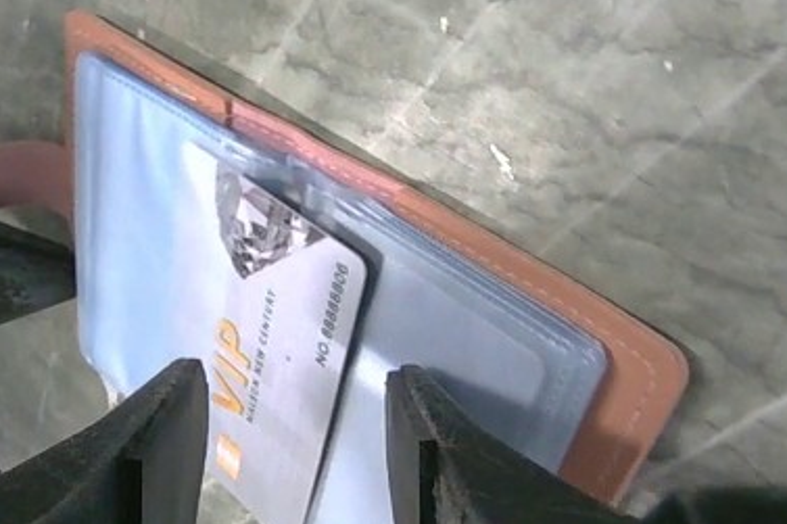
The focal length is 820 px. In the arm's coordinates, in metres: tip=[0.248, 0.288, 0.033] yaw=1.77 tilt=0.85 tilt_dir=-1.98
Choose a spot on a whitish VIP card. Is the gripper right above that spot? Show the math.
Whitish VIP card: pixel (274, 289)
Going straight down, the gripper lands at: (357, 345)
Offset right in the image ≈ -0.023 m
Offset up in the image ≈ 0.004 m
Image right, in the arm's axes = (cos(yaw), sin(yaw)) = (cos(1.77), sin(1.77)) = (-0.198, 0.980)
Image up, in the arm's axes = (-sin(yaw), cos(yaw)) = (-0.980, -0.198)
Move = offset right × image right + offset up × image up = -0.023 × (-0.198, 0.980) + 0.004 × (-0.980, -0.198) = (0.001, -0.023) m
Target = tip + move = (0.248, 0.288) + (0.001, -0.023) = (0.249, 0.265) m
Length of the move = √(0.001² + (-0.023)²) = 0.023 m
Lined up (within 0.02 m)? 0.023 ≥ 0.02, so no
